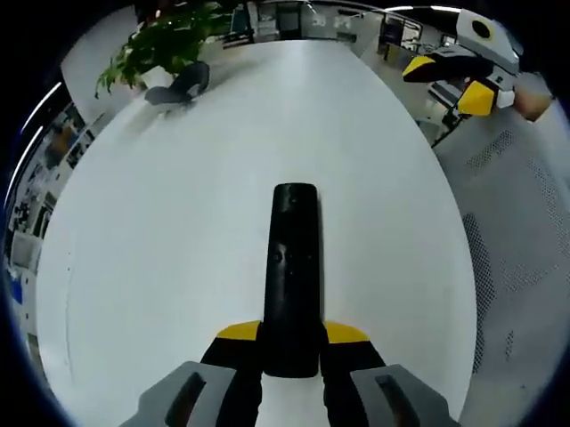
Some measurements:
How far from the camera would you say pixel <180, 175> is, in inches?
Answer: Around 7.6 inches.
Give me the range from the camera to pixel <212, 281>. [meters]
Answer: I'd estimate 0.139 meters.
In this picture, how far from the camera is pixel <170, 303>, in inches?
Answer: Roughly 5.1 inches from the viewpoint.
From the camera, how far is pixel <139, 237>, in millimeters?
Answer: The camera is 159 millimeters from pixel <139, 237>.
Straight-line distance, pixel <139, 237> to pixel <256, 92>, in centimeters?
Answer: It's about 31.8 centimeters.
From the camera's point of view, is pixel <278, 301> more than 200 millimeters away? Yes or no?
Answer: no
